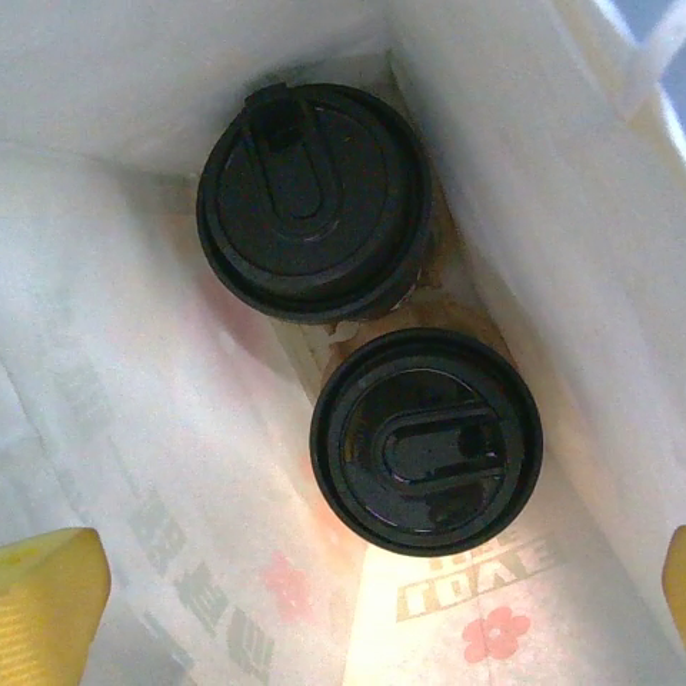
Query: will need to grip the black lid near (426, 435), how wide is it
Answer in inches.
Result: 3.4 inches
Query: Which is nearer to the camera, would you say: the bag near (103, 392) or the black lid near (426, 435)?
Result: The bag
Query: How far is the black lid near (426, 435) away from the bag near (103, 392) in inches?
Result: 4.2 inches
